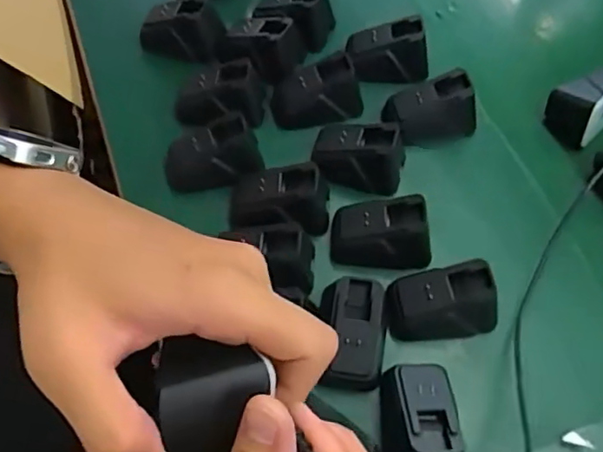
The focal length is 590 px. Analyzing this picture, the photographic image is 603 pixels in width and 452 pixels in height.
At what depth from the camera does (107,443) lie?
0.639ft

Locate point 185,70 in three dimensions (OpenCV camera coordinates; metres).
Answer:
(-0.103, -0.137, 0.530)

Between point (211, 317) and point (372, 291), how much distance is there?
0.565 ft

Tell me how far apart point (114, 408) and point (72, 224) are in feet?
0.240

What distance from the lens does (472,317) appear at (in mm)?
377

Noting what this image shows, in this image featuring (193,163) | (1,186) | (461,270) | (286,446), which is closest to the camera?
(286,446)

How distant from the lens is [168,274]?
21.5 centimetres

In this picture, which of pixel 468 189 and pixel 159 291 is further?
pixel 468 189

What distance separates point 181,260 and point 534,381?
0.271 meters

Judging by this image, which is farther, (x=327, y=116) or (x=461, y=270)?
(x=327, y=116)

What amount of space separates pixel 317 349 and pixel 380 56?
0.332m

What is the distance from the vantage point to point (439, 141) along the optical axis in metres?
0.472

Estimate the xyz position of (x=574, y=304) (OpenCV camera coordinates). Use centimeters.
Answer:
(18.9, 5.4, 41.5)

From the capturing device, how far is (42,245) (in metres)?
0.221

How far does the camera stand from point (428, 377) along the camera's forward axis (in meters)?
0.355

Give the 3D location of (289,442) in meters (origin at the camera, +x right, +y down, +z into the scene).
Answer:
(-0.004, 0.072, 0.194)

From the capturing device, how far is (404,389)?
13.78 inches

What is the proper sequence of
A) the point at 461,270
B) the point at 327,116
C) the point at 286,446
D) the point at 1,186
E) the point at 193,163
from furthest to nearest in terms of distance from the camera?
the point at 327,116 → the point at 193,163 → the point at 461,270 → the point at 1,186 → the point at 286,446

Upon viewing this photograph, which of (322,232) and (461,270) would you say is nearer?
(461,270)

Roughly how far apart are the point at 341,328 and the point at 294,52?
0.806 ft

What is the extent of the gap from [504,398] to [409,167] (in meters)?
0.180

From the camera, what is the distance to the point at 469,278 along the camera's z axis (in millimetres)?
375

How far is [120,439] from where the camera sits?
0.195 metres
